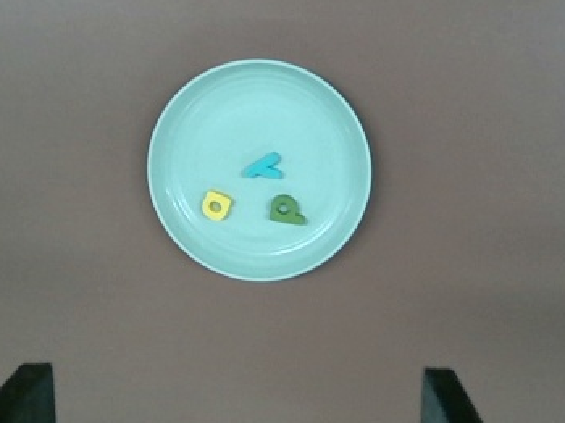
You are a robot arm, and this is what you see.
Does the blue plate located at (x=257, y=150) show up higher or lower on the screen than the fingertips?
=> higher
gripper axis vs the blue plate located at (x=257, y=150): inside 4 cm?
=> yes
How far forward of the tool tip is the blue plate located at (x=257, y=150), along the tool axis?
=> 40.9 cm
